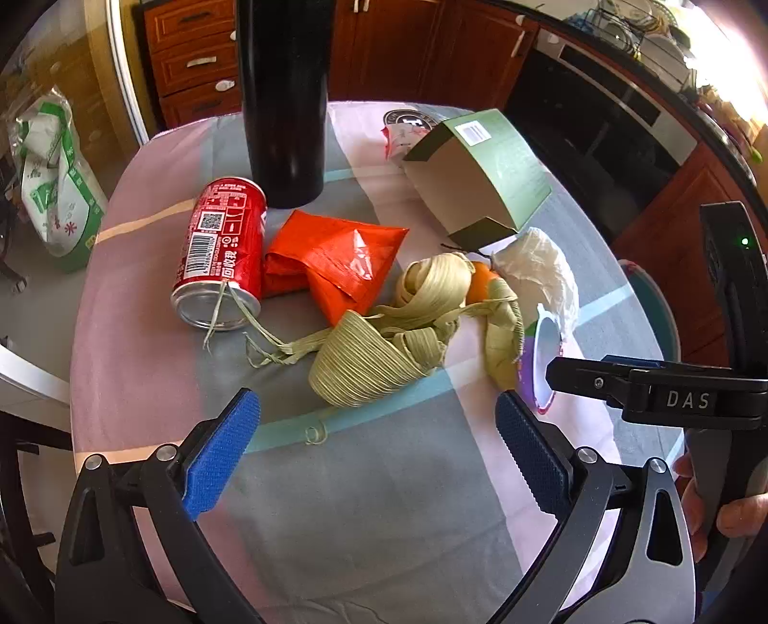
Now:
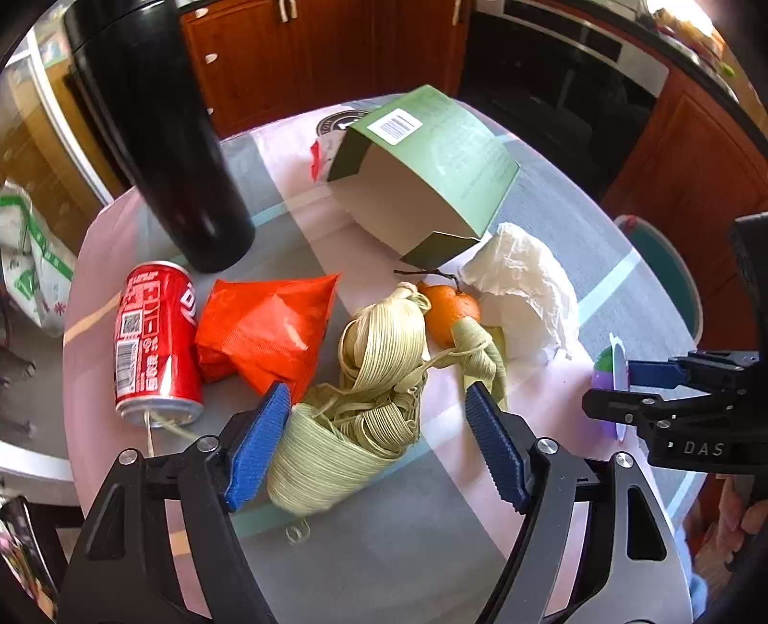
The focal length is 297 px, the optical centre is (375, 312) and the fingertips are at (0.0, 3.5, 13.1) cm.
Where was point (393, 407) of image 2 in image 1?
[431, 330]
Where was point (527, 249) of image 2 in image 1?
[547, 249]
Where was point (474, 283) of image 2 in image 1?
[503, 266]
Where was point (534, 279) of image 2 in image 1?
[548, 273]
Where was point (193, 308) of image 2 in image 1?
[265, 228]
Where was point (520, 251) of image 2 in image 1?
[541, 250]
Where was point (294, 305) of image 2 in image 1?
[369, 242]
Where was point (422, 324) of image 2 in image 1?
[468, 278]
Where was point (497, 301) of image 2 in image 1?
[517, 283]
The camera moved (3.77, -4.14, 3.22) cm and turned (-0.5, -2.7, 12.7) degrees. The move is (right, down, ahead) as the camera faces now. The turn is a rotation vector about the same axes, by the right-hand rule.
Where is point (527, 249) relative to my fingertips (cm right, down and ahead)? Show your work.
Same point in image 1: (547, 249)
Lens distortion: too large to triangulate
Depth by eye ~ 15.9 cm
Right of the camera ~ 9.1 cm
Down from the camera ~ -3.8 cm
Offset = (right, down, depth) - fingertips = (9.1, -3.8, 15.9) - (0.0, 3.5, 13.1) = (9.1, -7.3, 2.8) cm
Would the fingertips close on that exact spot? no
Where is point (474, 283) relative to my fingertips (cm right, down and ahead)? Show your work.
Same point in image 1: (503, 266)
Lens distortion: too large to triangulate
Depth by eye ~ 17.4 cm
Right of the camera ~ 6.1 cm
Down from the camera ~ -1.7 cm
Offset = (right, down, depth) - fingertips = (6.1, -1.7, 17.4) - (0.0, 3.5, 13.1) = (6.1, -5.2, 4.3) cm
Would the fingertips close on that exact spot? no
